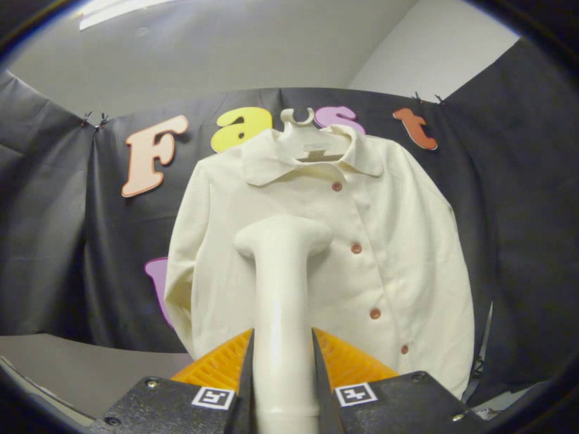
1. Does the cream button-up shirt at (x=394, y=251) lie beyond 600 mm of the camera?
No.
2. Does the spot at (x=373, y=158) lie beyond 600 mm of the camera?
No.
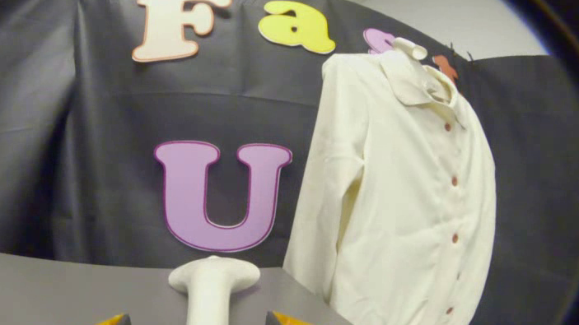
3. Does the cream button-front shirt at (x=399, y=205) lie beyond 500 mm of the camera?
No.
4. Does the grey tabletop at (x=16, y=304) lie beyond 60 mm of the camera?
Yes.
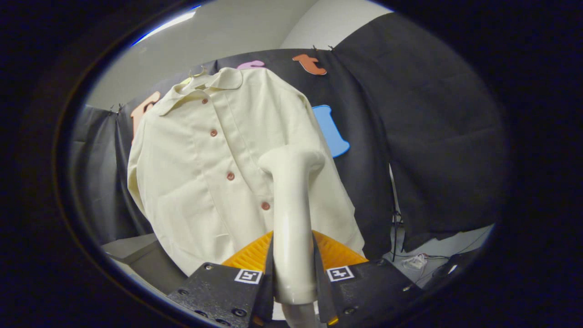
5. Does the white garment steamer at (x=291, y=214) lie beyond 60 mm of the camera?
Yes.
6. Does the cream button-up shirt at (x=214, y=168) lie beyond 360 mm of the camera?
No.
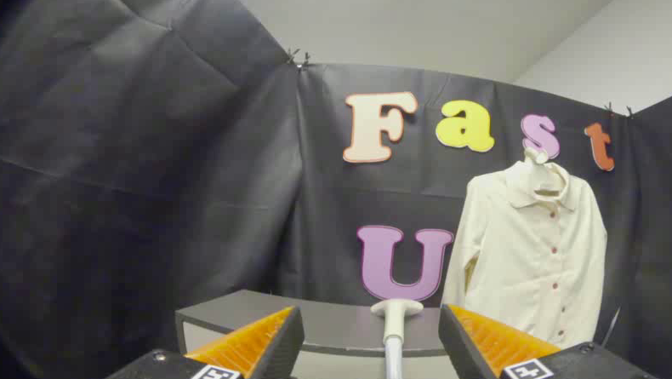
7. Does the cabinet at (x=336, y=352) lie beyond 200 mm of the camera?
Yes.
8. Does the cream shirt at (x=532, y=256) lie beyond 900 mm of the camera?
No.
